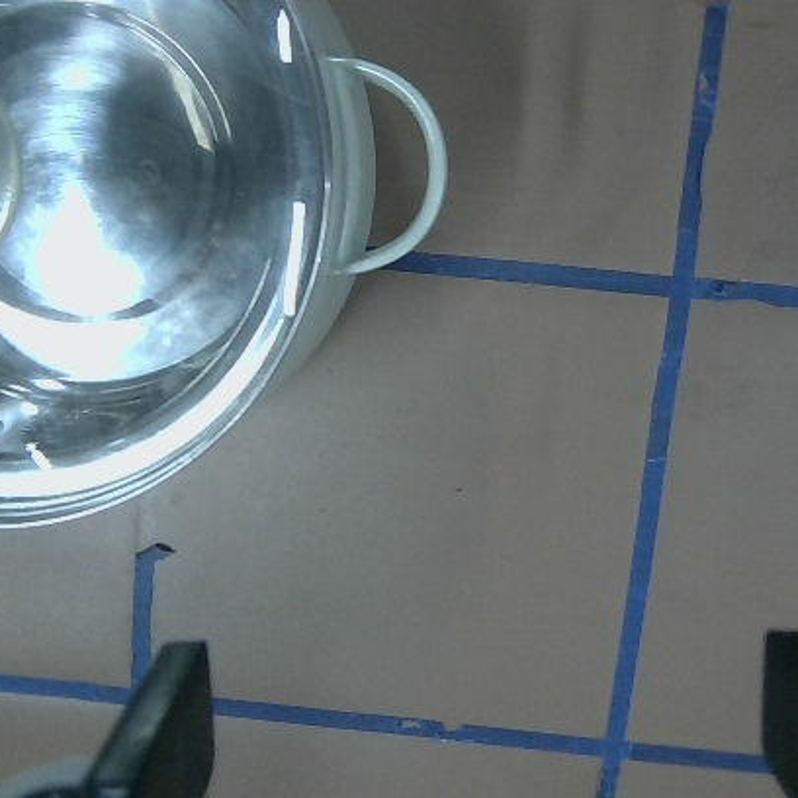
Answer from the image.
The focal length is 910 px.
1. Give me the fingertip distance to the lid near (53,108).
A. 17.4 cm
B. 30.9 cm
B
